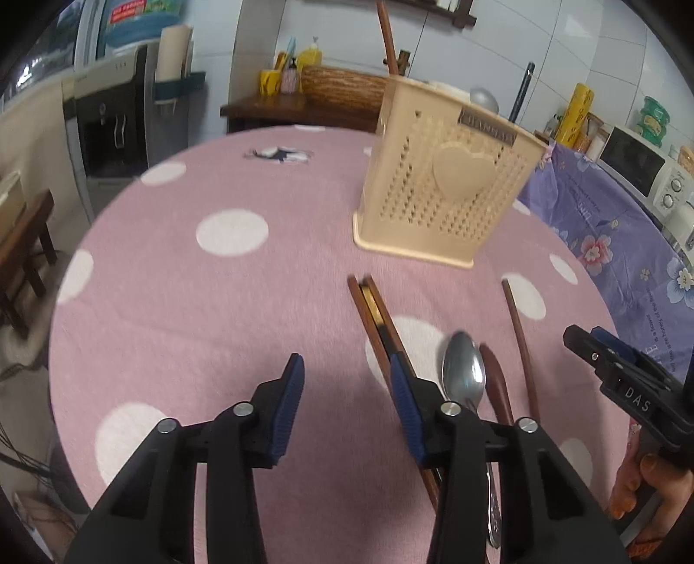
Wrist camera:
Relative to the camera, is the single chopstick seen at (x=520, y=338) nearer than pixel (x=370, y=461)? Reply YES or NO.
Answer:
NO
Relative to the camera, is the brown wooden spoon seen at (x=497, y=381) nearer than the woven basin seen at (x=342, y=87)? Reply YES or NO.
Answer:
YES
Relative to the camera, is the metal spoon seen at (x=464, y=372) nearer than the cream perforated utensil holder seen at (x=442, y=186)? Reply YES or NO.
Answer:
YES
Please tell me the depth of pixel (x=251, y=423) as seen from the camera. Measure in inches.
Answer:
approximately 2.8 in
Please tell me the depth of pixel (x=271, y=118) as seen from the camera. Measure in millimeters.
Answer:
approximately 646 mm
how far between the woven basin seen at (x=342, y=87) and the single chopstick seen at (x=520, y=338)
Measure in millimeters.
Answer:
approximately 765 mm
